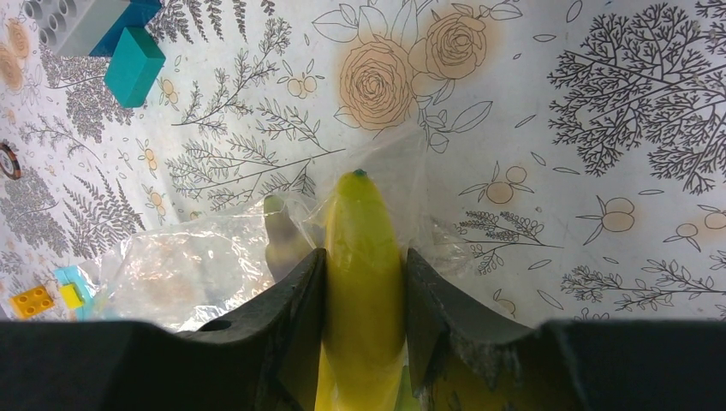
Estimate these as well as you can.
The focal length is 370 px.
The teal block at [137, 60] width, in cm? about 2.9 cm
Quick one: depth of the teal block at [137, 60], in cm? about 23.1 cm
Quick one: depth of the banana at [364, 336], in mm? about 127 mm
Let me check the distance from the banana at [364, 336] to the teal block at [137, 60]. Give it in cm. about 22.4 cm
